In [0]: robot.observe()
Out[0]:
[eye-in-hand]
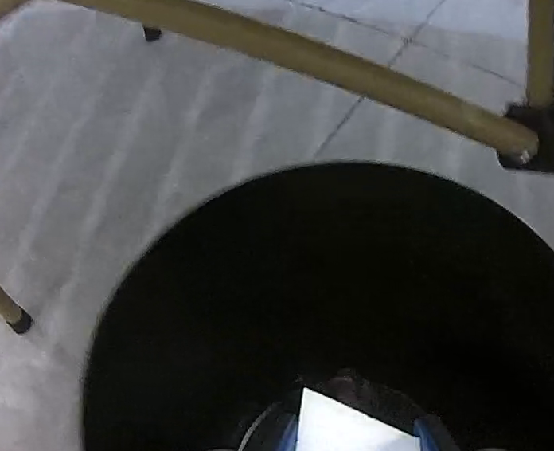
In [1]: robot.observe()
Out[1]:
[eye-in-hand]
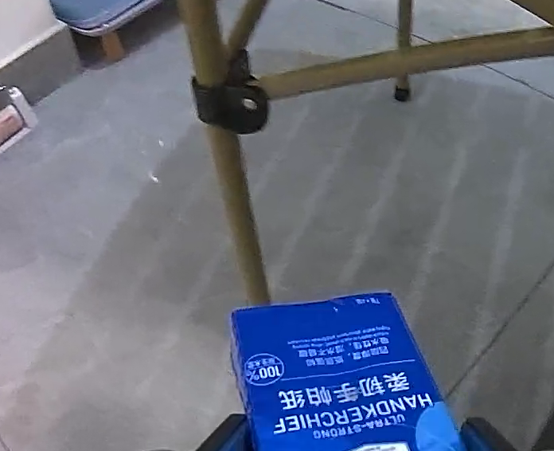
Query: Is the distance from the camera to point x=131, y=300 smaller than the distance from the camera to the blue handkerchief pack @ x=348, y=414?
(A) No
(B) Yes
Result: A
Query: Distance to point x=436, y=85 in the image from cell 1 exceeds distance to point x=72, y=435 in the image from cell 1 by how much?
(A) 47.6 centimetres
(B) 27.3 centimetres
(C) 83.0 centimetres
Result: B
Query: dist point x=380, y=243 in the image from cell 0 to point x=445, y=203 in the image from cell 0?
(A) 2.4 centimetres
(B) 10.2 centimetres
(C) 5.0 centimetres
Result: C
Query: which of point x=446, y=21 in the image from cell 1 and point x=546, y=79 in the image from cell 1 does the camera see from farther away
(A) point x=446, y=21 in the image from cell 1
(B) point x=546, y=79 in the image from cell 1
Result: A
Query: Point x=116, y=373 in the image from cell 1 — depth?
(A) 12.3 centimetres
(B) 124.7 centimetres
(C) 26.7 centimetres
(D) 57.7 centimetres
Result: D
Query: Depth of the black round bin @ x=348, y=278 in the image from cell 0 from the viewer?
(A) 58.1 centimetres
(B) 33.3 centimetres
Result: B
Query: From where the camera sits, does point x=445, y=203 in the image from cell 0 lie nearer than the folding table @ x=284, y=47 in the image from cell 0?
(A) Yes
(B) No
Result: B
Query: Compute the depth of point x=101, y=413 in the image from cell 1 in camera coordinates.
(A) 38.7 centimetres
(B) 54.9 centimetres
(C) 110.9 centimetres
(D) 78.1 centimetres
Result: B
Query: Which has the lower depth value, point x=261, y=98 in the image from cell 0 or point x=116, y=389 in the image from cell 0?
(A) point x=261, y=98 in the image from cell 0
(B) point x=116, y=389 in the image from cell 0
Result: B
